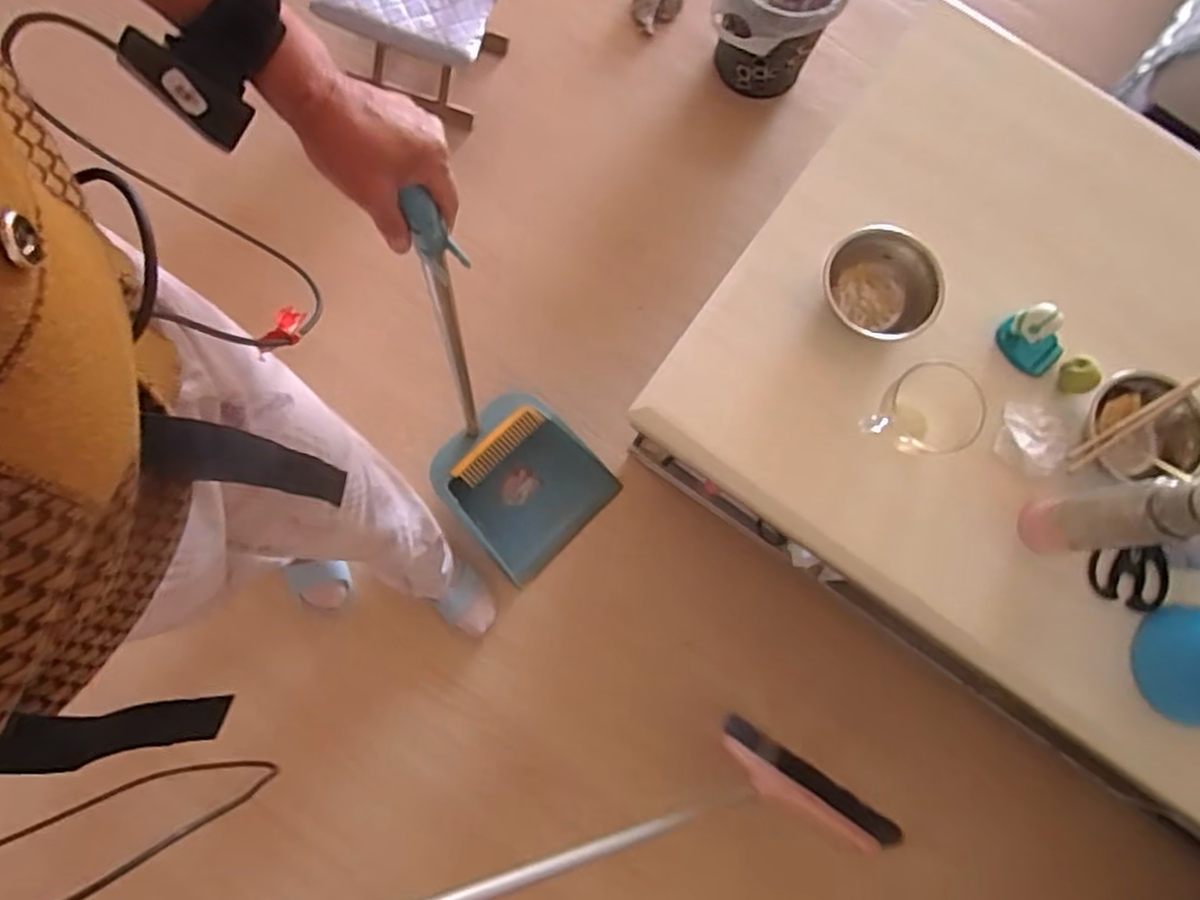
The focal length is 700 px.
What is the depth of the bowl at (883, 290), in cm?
89.2
